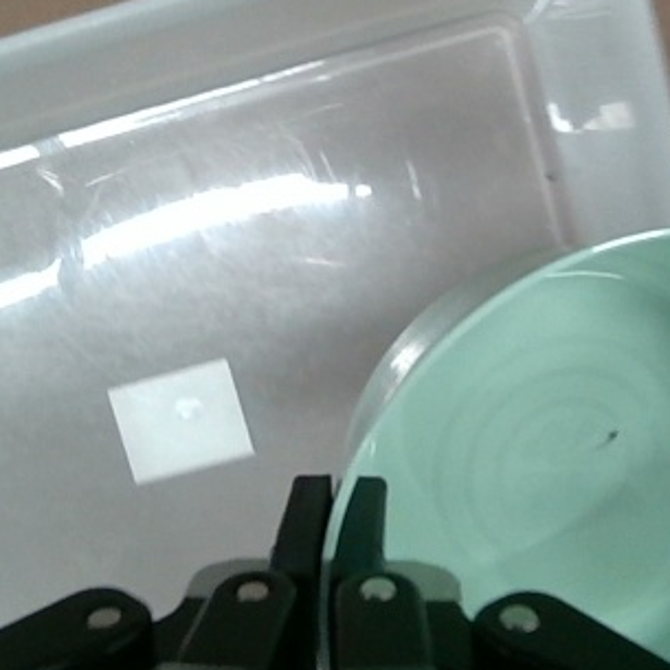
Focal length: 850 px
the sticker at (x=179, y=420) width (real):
4 centimetres
